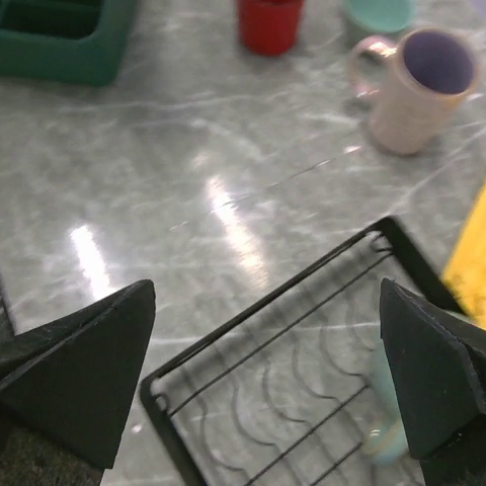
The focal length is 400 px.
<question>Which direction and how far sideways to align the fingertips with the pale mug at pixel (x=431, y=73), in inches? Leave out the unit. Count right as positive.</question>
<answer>+6.8</answer>
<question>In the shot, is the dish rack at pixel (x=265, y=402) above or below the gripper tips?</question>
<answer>below</answer>
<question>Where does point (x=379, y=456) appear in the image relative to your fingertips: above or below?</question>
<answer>below</answer>
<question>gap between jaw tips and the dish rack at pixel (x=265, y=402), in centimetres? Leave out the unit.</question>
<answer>26.3</answer>
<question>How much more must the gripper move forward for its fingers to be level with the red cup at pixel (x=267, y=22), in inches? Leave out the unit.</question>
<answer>16.3</answer>
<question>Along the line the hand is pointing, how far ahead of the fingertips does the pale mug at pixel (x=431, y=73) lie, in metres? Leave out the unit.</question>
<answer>0.345</answer>
